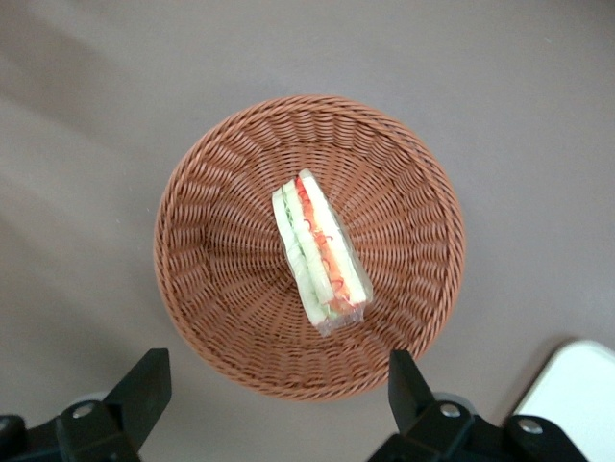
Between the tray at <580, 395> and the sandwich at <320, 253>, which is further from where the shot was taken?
tray
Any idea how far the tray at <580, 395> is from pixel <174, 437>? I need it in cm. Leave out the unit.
46.9
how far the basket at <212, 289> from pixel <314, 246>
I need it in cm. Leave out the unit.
14.7
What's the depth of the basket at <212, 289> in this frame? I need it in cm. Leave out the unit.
39.7
